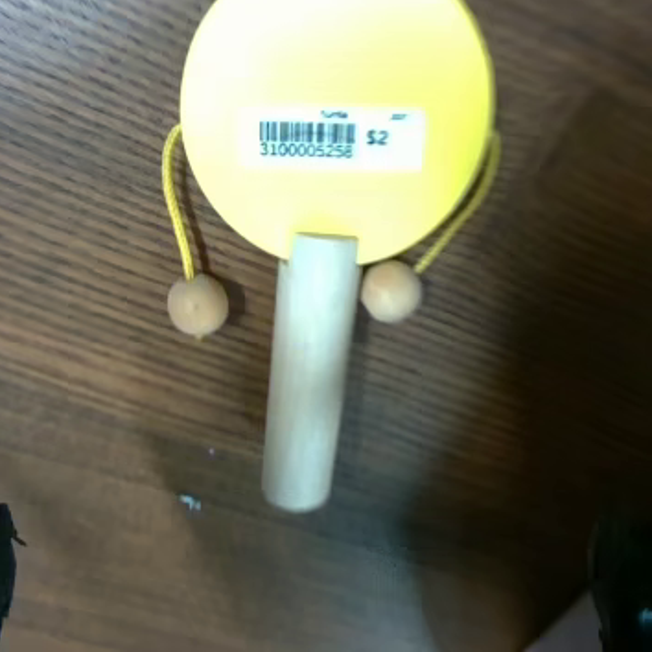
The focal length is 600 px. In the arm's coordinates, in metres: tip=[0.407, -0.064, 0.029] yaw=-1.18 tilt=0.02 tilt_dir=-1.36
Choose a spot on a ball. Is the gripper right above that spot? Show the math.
Ball: pixel (391, 286)
Going straight down, the gripper lands at: (298, 435)
Error right in the picture ~ 0.017 m
Error up in the picture ~ 0.029 m
Picture right, in the arm's axes = (cos(yaw), sin(yaw)) = (cos(-1.18), sin(-1.18)) = (0.381, -0.925)
Picture up, in the arm's axes = (-sin(yaw), cos(yaw)) = (0.925, 0.381)
Move = error right * picture right + error up * picture up = 0.017 * (0.381, -0.925) + 0.029 * (0.925, 0.381) = (0.033, -0.005) m
Target = tip + move = (0.407, -0.064) + (0.033, -0.005) = (0.440, -0.069) m
Length of the move = sqrt(0.033**2 + (-0.005)**2) = 0.033 m
Lined up (within 0.02 m)? 0.033 >= 0.02, so no
